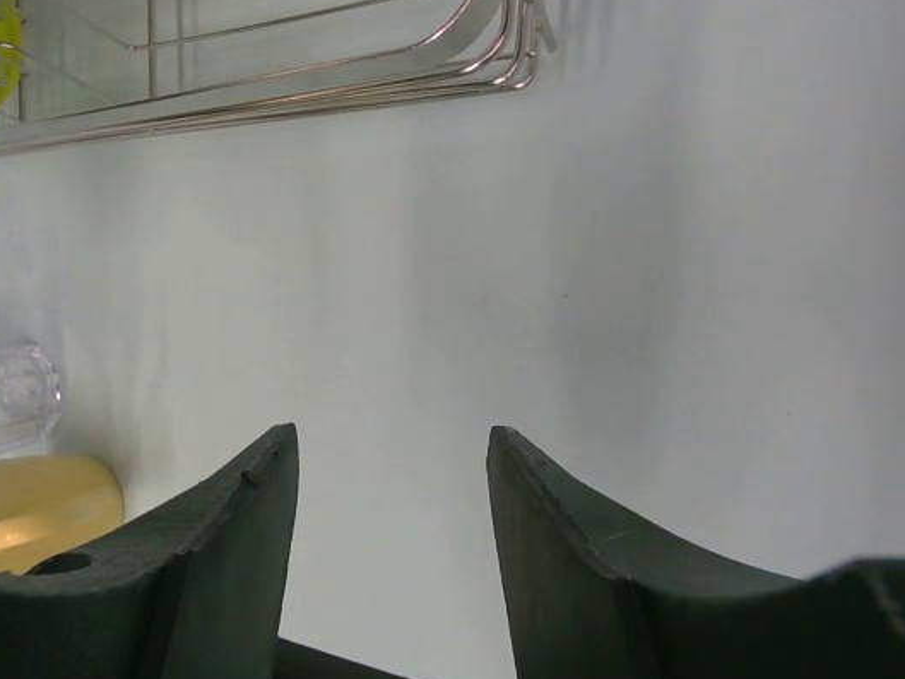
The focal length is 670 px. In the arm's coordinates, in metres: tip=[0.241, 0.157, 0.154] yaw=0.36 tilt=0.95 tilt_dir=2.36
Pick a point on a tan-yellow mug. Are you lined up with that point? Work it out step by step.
Tan-yellow mug: pixel (0, 515)
Spot straight below the gripper: (570, 390)
Offset right in the image ≈ -0.265 m
Offset up in the image ≈ -0.069 m
Image right, in the arm's axes = (cos(yaw), sin(yaw)) = (cos(0.36), sin(0.36)) = (0.936, 0.352)
Image up, in the arm's axes = (-sin(yaw), cos(yaw)) = (-0.352, 0.936)
Move = offset right × image right + offset up × image up = -0.265 × (0.936, 0.352) + (-0.069) × (-0.352, 0.936) = (-0.224, -0.158) m
Goal = tip + move = (0.241, 0.157) + (-0.224, -0.158) = (0.017, -0.001) m
Distance to move = √((-0.224)² + (-0.158)²) = 0.274 m
Lined up (within 0.02 m)? 0.274 ≥ 0.02, so no
